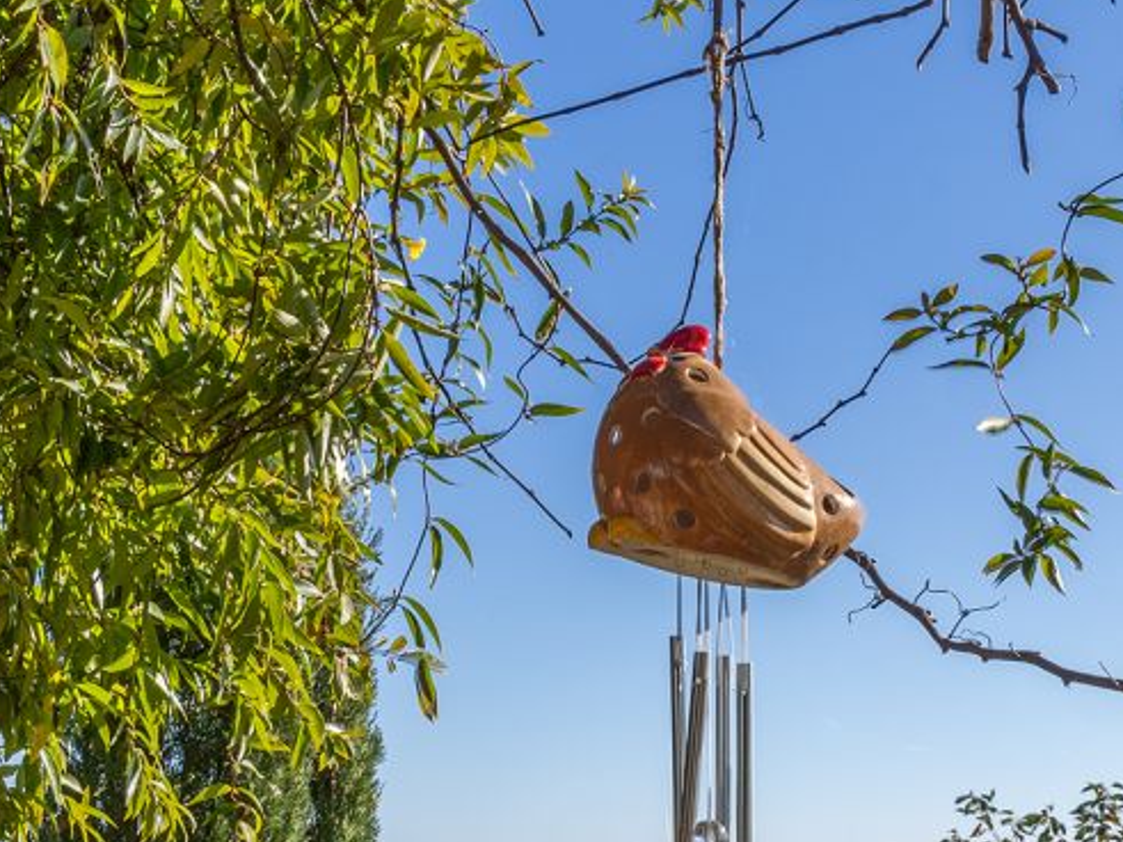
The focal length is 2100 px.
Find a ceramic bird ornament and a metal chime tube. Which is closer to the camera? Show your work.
Ceramic bird ornament: at (710, 477), depth ~ 88.2 cm
Metal chime tube: at (689, 790), depth ~ 108.3 cm
Comparison: 88.2 < 108.3
Answer: ceramic bird ornament
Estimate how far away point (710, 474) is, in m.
0.882
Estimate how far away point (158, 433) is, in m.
0.914
